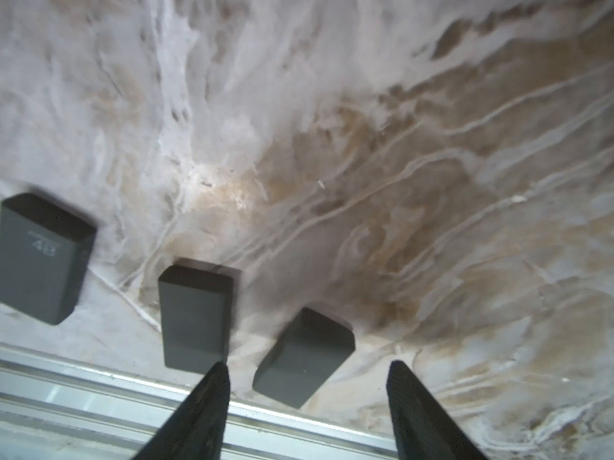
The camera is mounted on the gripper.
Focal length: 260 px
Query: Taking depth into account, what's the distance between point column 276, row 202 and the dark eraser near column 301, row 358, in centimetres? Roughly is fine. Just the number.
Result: 6
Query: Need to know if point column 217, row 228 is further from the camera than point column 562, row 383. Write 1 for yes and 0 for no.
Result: 0
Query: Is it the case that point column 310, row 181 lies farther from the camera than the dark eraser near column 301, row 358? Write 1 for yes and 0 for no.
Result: 0
